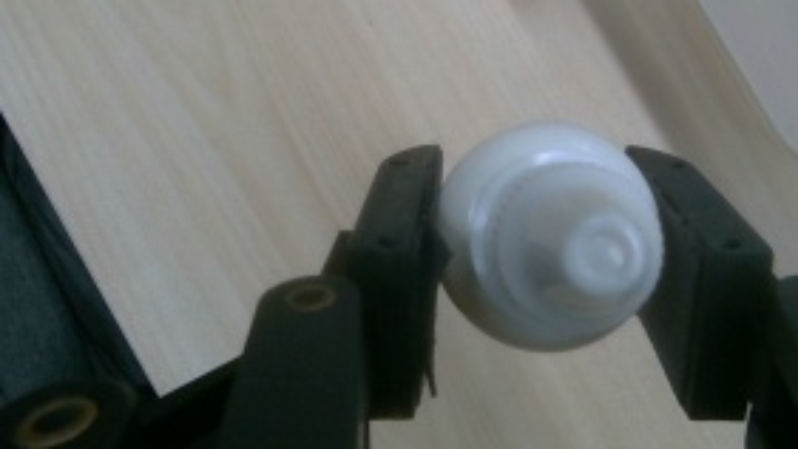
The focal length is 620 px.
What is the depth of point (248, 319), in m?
0.190
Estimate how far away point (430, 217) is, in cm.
8.8
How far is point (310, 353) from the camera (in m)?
0.061
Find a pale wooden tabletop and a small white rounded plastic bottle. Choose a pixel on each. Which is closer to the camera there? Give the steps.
Pale wooden tabletop: pixel (225, 26), depth ~ 19.6 cm
Small white rounded plastic bottle: pixel (552, 237), depth ~ 7.4 cm
Comparison: 7.4 < 19.6
Closer: small white rounded plastic bottle
